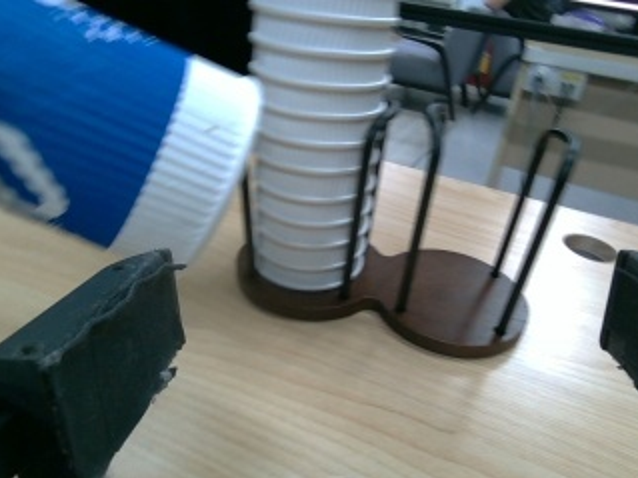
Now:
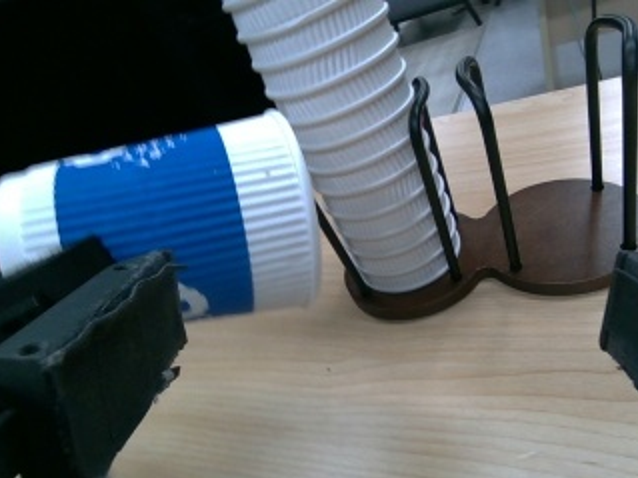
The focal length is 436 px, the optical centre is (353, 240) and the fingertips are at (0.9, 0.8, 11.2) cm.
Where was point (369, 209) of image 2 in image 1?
[294, 191]
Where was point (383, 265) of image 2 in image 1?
[281, 252]
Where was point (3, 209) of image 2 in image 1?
out of view
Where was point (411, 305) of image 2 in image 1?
[290, 302]
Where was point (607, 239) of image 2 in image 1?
[485, 317]
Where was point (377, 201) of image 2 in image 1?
[305, 186]
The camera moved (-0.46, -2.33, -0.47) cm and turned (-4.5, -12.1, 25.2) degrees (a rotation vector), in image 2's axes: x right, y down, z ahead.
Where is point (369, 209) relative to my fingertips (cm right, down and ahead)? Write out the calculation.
Same point in image 1: (294, 191)
Lens distortion: small
With the camera's turn undone = (294, 191) rotated by (4.5, 12.1, -25.2) degrees = (361, 168)
Shift in y = 168 - 209 = -41 px
Pixels from centre = 168 - 240 = -72 px
Depth = (focal length * move down - pixels from centre * move ahead) / shift = (436 * (-2.33) - (-72) * (-0.47)) / (-41) = (-1015.88 - 33.84) / (-41) = -1049.72 / (-41) = 25.6 cm
Right of the camera = (x - centre x) * depth / focal length = (369 - 353) * 25.6 / 436 = 0.9 cm
Down from the camera = (y - centre y) * depth / focal length = (209 - 240) * 25.6 / 436 = -1.8 cm
From the fingertips = (right, down, depth) - fingertips = (0.9, -1.8, 25.6) - (0.9, 0.8, 11.2) = (0.0, -2.6, 14.4) cm
Would the fingertips close on that exact spot? no
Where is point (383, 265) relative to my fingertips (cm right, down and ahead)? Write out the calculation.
Same point in image 1: (281, 252)
Lens distortion: small
With the camera's turn undone = (281, 252) rotated by (4.5, 12.1, -25.2) degrees = (375, 228)
Shift in y = 228 - 265 = -37 px
Pixels from centre = 228 - 240 = -12 px
Depth = (focal length * move down - pixels from centre * move ahead) / shift = (436 * (-2.33) - (-12) * (-0.47)) / (-37) = (-1015.88 - 5.64) / (-37) = -1021.52 / (-37) = 27.6 cm
Right of the camera = (x - centre x) * depth / focal length = (383 - 353) * 27.6 / 436 = 1.9 cm
Down from the camera = (y - centre y) * depth / focal length = (265 - 240) * 27.6 / 436 = 1.6 cm
From the fingertips = (right, down, depth) - fingertips = (1.9, 1.6, 27.6) - (0.9, 0.8, 11.2) = (1.0, 0.8, 16.4) cm
Would the fingertips close on that exact spot? no
